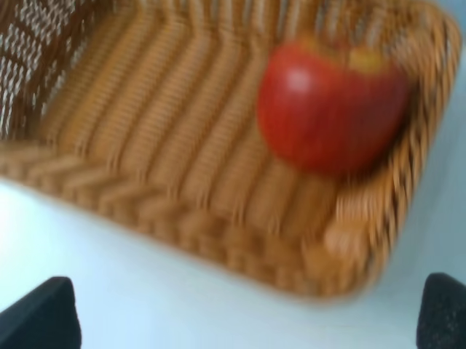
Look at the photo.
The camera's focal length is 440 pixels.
**Question:** In the direction the gripper is pointing, how far off is the rectangular brown woven wicker basket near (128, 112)? Roughly is fine. Reply in plain English.
**Answer:** Looking down the gripper's axis, the fingertips are behind the rectangular brown woven wicker basket by 23 cm.

**Question:** To grab the rectangular brown woven wicker basket, do I steer left or right? Reply in plain English.
**Answer:** To bring the tool in line with the rectangular brown woven wicker basket, nudge it left.

